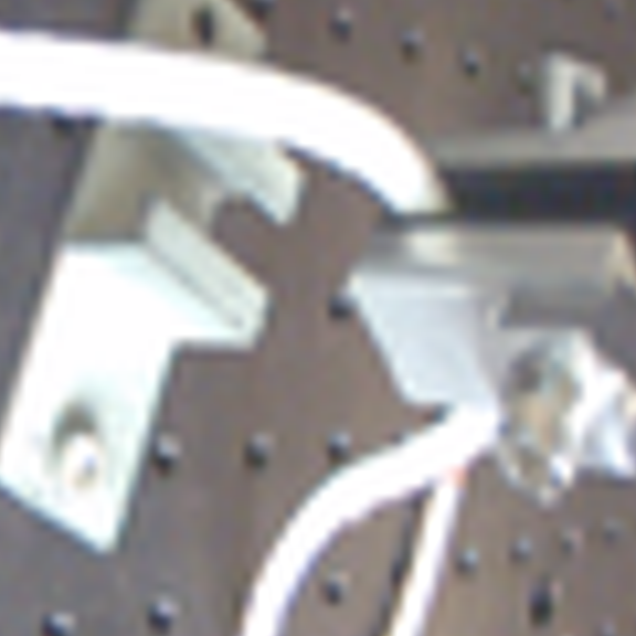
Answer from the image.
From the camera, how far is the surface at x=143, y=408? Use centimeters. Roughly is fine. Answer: Approximately 21 centimeters
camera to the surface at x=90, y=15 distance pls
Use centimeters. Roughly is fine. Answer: Approximately 21 centimeters
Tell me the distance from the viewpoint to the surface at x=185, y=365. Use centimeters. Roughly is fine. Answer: Approximately 23 centimeters
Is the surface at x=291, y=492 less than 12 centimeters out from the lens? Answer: No
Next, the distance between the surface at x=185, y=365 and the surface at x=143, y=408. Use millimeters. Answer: Approximately 14 millimeters
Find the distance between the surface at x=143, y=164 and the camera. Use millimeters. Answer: Approximately 214 millimeters
